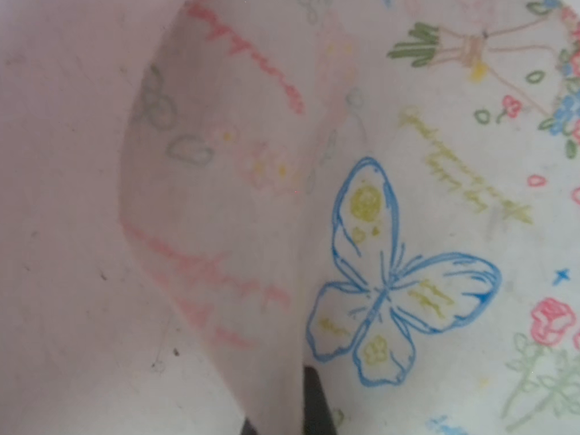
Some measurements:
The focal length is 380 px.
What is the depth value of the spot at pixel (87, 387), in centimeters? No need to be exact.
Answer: Approximately 15 cm
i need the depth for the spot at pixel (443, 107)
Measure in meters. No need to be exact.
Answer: Approximately 0.10 m
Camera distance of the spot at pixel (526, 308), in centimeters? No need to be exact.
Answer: Approximately 10 cm
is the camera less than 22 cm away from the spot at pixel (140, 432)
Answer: Yes
